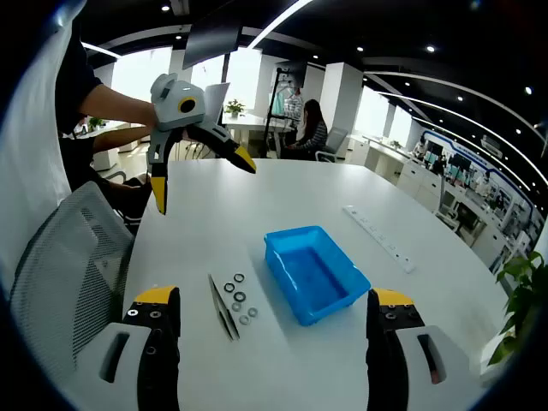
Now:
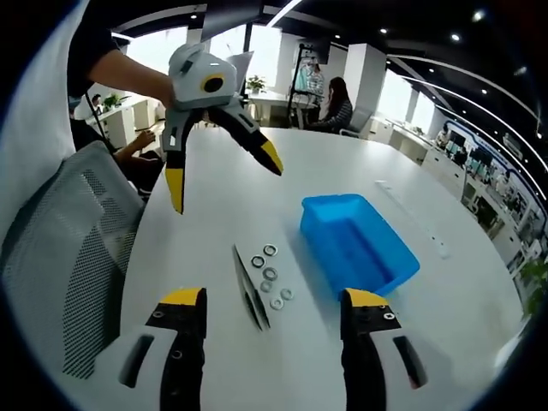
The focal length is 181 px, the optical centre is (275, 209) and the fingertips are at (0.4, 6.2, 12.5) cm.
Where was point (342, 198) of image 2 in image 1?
[302, 230]
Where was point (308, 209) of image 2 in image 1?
[269, 243]
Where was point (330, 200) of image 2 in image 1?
[290, 234]
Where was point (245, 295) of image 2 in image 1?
[219, 313]
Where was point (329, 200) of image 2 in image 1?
[288, 234]
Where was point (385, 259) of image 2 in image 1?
[342, 281]
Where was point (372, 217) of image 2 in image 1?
[330, 246]
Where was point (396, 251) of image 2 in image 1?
[350, 274]
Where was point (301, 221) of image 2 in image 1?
[265, 253]
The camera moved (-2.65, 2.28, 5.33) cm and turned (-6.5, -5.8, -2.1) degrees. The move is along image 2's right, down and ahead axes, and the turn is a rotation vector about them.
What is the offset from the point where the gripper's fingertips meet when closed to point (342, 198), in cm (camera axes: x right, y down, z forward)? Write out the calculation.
Match in image 1: (302, 230)
Lens distortion: too large to triangulate
Estimated depth ≈ 28.4 cm
Right of the camera ≈ 11.2 cm
Down from the camera ≈ -1.8 cm
From the fingertips = (right, down, depth) - fingertips = (11.2, -1.8, 28.4) - (0.4, 6.2, 12.5) = (10.8, -8.0, 15.9) cm
Between the fingers? no
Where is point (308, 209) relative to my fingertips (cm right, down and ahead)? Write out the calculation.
Match in image 1: (269, 243)
Lens distortion: small
Without the rotation = (269, 243) rotated by (6.5, 5.8, 2.1) degrees = (286, 222)
Shift in x = 286 - 308 = -22 px
Pixels from centre = 286 - 275 = 11 px
Depth = (focal length × move right - pixels from centre × move ahead) / shift = (181 × (-2.65) - 11 × 5.33) / (-22) = (-479.65 - 58.63) / (-22) = -538.28 / (-22) = 24.5 cm
Right of the camera = (x - centre x) × depth / focal length = (308 - 275) × 24.5 / 181 = 4.5 cm
Down from the camera = (y - centre y) × depth / focal length = (209 - 209) × 24.5 / 181 = 0.0 cm
From the fingertips = (right, down, depth) - fingertips = (4.5, 0.0, 24.5) - (0.4, 6.2, 12.5) = (4.1, -6.2, 12.0) cm
Between the fingers? no
